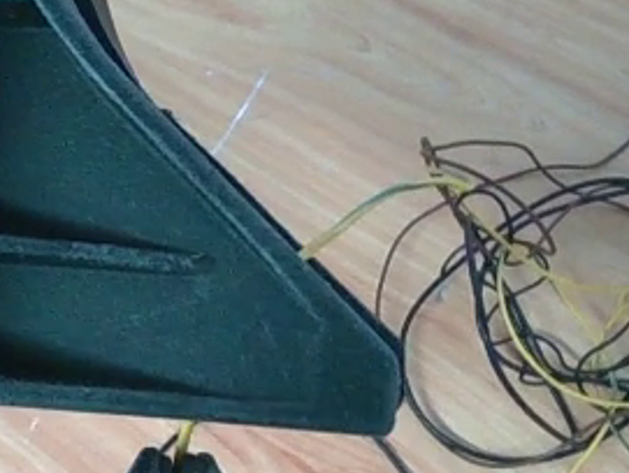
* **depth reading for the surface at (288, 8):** 49 centimeters
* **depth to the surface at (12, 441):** 39 centimeters
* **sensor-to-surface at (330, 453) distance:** 38 centimeters
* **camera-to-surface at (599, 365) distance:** 39 centimeters
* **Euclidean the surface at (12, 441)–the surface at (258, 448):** 11 centimeters
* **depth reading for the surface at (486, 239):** 42 centimeters
